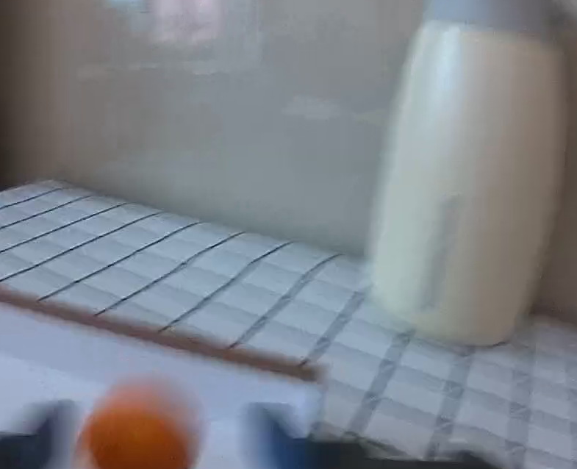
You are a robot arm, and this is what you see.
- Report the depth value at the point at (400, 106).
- About 39.4 centimetres.
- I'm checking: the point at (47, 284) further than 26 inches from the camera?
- No.
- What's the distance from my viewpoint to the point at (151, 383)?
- About 27.5 centimetres.
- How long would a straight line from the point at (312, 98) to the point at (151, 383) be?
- About 32.8 centimetres.
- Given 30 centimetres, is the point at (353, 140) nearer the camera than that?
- No.
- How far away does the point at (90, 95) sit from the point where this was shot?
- About 60.7 centimetres.
